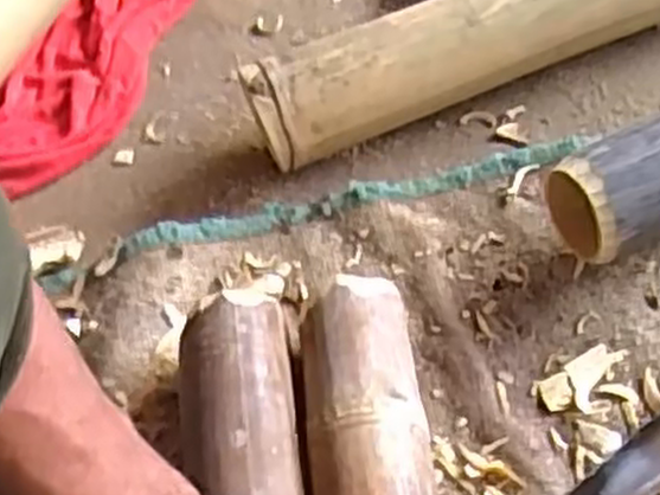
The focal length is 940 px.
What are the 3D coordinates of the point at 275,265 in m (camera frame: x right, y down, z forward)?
(-0.032, 0.011, 0.586)

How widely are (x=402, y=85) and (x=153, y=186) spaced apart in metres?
0.18

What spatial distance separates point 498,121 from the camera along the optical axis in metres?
0.62

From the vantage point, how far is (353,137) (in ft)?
1.98

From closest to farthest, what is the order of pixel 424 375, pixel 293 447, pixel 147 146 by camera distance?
pixel 293 447, pixel 424 375, pixel 147 146

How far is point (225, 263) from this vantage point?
0.59 m

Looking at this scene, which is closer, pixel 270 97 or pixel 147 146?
pixel 270 97

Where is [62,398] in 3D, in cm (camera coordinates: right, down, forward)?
(-9.3, 5.4, 35.5)

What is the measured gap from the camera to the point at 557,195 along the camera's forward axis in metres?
0.52

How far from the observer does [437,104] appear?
1.992ft

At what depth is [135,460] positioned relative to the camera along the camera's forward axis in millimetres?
380

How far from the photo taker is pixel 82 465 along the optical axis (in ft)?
1.17

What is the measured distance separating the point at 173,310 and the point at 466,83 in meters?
0.23

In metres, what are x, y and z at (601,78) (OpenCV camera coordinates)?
(0.187, -0.117, 0.632)

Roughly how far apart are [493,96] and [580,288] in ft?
0.52

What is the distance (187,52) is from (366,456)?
0.36 meters

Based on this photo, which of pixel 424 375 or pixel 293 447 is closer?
pixel 293 447

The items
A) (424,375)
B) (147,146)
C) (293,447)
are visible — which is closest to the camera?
(293,447)

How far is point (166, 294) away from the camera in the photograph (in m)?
0.57

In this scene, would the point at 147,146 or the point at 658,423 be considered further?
the point at 147,146

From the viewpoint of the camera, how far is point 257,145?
64.3cm

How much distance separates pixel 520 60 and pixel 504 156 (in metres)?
0.07

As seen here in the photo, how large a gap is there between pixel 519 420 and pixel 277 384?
134 millimetres
